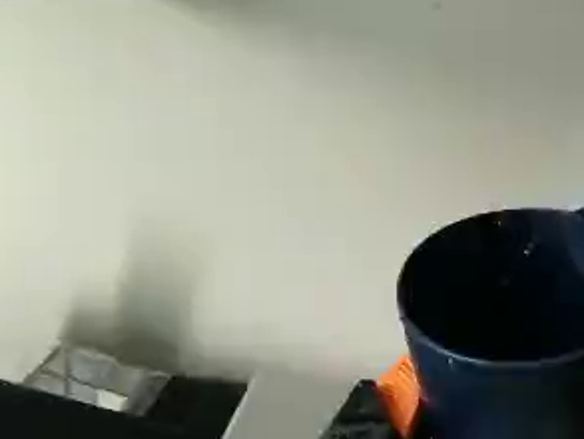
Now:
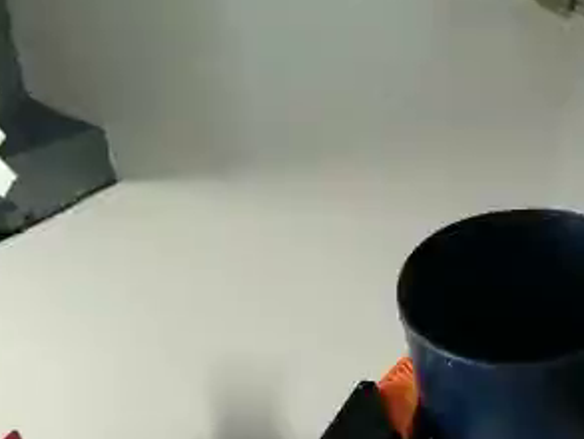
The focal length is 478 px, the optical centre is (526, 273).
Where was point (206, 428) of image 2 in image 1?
[112, 276]
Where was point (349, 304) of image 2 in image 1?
[319, 206]
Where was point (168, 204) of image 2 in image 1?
[163, 25]
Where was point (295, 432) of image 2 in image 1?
[209, 314]
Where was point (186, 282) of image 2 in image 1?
[150, 116]
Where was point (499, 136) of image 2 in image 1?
[535, 101]
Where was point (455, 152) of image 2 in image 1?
[487, 98]
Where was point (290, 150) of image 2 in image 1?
[320, 24]
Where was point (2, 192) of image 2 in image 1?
out of view
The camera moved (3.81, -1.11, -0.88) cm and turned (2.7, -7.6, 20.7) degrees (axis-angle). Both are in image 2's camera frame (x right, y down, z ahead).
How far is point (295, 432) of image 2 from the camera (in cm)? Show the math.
In image 1: (209, 314)
Lens distortion: small
Without the rotation = (209, 314) rotated by (-2.7, 7.6, -20.7) degrees = (325, 425)
Parallax in x = 325 - 295 = 30 px
Pixels from centre = 325 - 526 = -201 px
Depth = (focal length * move right - pixels from centre * move ahead) / parallax = (478 * 3.81 - (-201) * (-0.88)) / 30 = (1821.18 - 176.88) / 30 = 1644.3 / 30 = 54.8 cm
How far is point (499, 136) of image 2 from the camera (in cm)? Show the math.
In image 1: (535, 101)
Lens distortion: small
Without the rotation = (535, 101) rotated by (-2.7, 7.6, -20.7) degrees = (540, 122)
Parallax in x = 540 - 499 = 41 px
Pixels from centre = 540 - 526 = 14 px
Depth = (focal length * move right - pixels from centre * move ahead) / parallax = (478 * 3.81 - 14 * (-0.88)) / 41 = (1821.18 - (-12.32)) / 41 = 1833.5 / 41 = 44.7 cm
